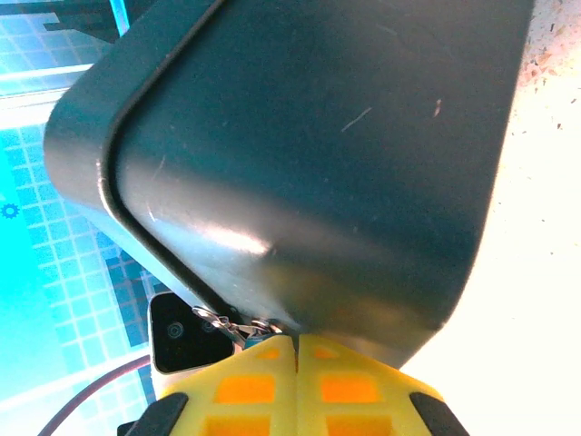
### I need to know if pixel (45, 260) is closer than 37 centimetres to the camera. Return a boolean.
False

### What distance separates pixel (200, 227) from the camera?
6.4 centimetres.

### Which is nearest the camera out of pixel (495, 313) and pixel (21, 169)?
Pixel (495, 313).

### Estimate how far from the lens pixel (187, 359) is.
18.6 centimetres.

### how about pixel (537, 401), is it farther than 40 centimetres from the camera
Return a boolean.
False

